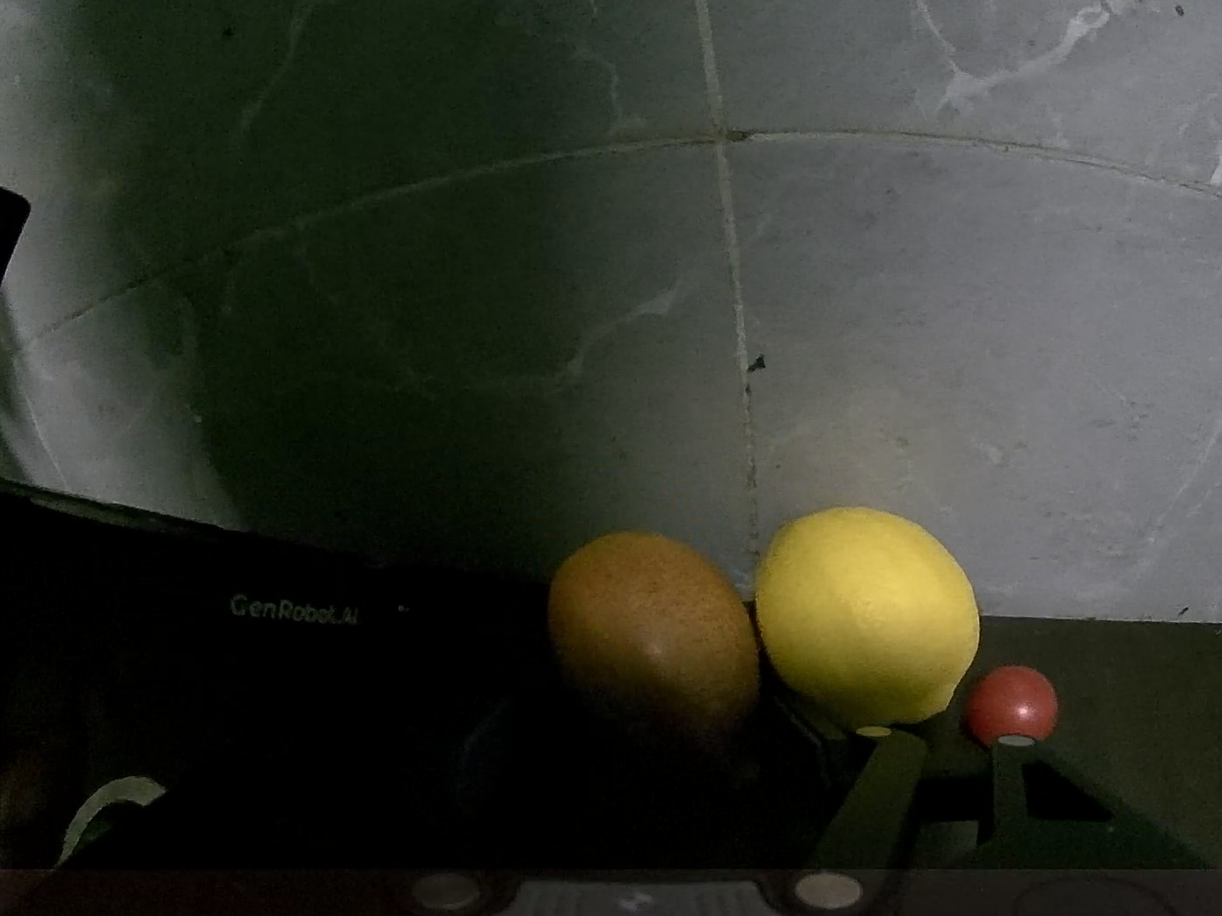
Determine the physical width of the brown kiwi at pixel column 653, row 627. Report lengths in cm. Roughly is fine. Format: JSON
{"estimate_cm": 6}
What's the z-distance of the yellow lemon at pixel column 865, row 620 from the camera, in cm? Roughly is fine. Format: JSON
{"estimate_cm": 14}
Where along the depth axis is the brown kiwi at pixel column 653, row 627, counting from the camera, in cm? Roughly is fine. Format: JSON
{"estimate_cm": 15}
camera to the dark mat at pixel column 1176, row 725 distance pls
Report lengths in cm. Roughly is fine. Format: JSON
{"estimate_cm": 15}
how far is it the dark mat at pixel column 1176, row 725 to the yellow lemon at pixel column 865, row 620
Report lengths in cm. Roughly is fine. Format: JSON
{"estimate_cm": 13}
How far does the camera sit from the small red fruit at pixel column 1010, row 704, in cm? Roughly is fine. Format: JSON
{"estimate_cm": 15}
